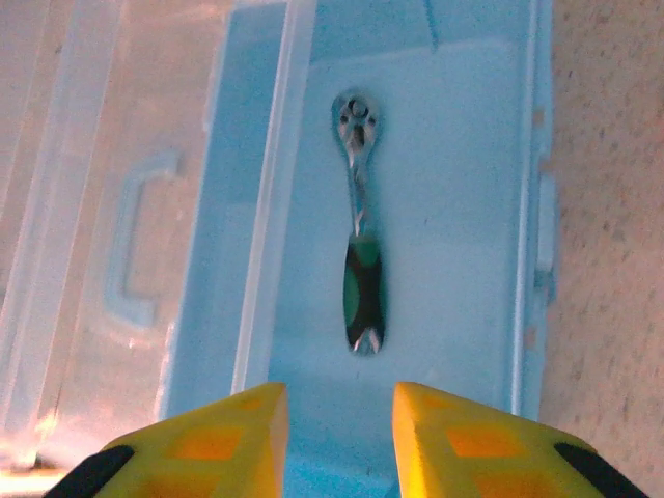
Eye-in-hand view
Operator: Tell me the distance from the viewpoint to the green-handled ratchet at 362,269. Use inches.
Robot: 9 in
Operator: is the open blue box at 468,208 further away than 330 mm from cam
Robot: no
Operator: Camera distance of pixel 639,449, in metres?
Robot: 0.18 m
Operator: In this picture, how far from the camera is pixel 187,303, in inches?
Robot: 8 in
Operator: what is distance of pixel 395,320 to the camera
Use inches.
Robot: 9 in
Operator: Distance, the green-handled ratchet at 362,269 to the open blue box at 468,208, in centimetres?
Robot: 7 cm
